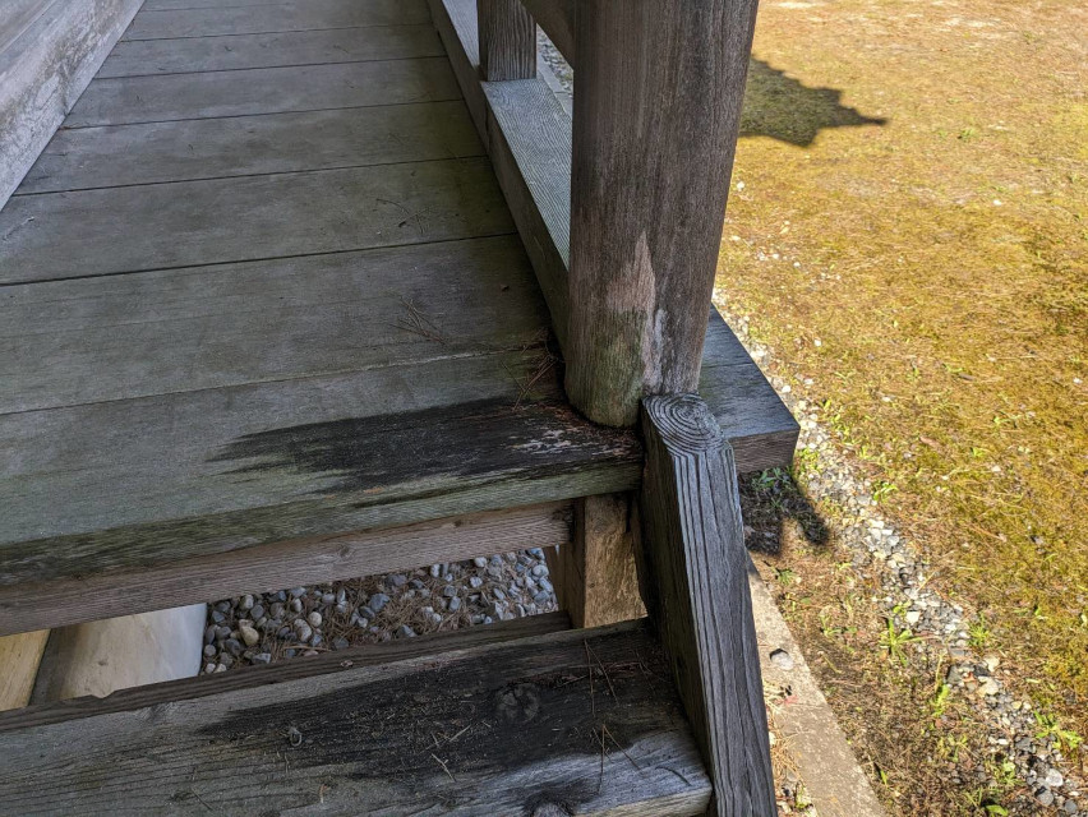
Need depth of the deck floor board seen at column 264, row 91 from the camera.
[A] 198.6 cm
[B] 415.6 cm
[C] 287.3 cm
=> C
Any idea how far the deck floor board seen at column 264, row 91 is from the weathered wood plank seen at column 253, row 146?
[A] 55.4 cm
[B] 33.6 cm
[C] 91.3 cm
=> B
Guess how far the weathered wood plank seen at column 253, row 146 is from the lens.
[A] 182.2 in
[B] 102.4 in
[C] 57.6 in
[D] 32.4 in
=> B
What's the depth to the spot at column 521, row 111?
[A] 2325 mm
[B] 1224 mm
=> A
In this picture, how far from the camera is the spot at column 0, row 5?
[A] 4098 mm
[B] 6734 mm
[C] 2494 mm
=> C
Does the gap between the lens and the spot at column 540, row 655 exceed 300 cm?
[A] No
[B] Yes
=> A
